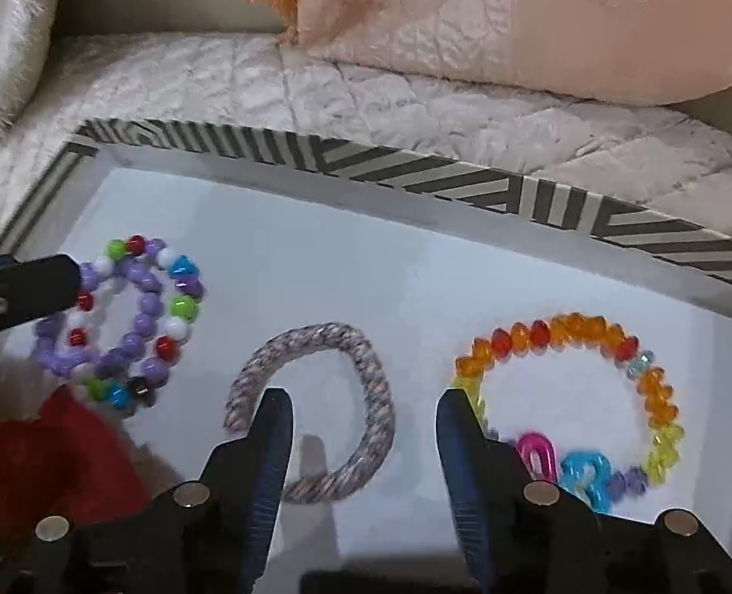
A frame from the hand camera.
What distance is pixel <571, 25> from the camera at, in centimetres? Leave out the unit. 16.8
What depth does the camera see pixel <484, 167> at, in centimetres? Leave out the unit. 14.1
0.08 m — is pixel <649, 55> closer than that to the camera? nope
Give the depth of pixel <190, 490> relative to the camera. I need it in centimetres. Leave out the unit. 7.6
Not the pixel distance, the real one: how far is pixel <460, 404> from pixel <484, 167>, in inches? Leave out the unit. 2.9
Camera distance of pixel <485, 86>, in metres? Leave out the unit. 0.218
